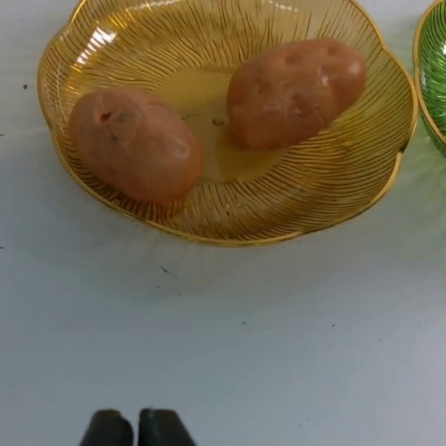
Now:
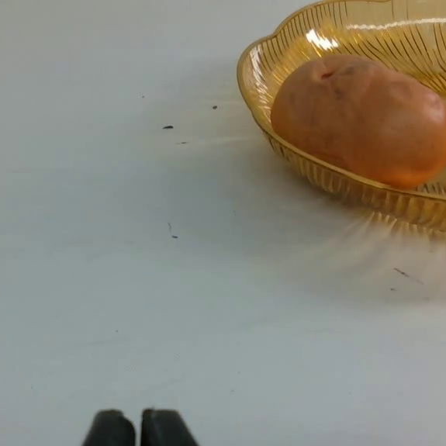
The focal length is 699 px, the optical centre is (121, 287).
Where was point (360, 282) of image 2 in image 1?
[135, 281]
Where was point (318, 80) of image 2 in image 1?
[98, 122]
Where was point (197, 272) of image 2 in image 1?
[19, 282]
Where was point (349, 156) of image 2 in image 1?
[124, 186]
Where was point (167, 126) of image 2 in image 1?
out of view
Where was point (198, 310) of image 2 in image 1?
[21, 320]
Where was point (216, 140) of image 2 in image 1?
[28, 130]
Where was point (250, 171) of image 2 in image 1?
[56, 166]
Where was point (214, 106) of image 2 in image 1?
[25, 84]
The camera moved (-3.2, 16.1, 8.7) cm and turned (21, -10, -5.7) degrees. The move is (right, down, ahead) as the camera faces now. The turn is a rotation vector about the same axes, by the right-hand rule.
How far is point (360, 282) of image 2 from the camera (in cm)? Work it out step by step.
Same point in image 1: (135, 281)
Lens distortion: small
With the camera's turn undone = (135, 281) rotated by (-21, 10, 5.7) degrees = (252, 559)
Disparity in y = 559 − 282 = 277 px
Pixels from centre = 559 − 287 = 272 px
Depth = (focal length × move down − pixels from centre × move ahead) ÷ disparity = (699 × 16.1 − 272 × 8.7) ÷ 277 = (11253.9 − 2366.4) ÷ 277 = 8887.5 ÷ 277 = 32.1 cm
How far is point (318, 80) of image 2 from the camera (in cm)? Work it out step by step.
Same point in image 1: (98, 122)
Lens distortion: small
With the camera's turn undone = (98, 122) rotated by (-21, 10, 5.7) degrees = (225, 386)
Disparity in y = 386 − 80 = 306 px
Pixels from centre = 386 − 287 = 99 px
Depth = (focal length × move down − pixels from centre × move ahead) ÷ disparity = (699 × 16.1 − 99 × 8.7) ÷ 306 = (11253.9 − 861.3) ÷ 306 = 10392.6 ÷ 306 = 34.0 cm
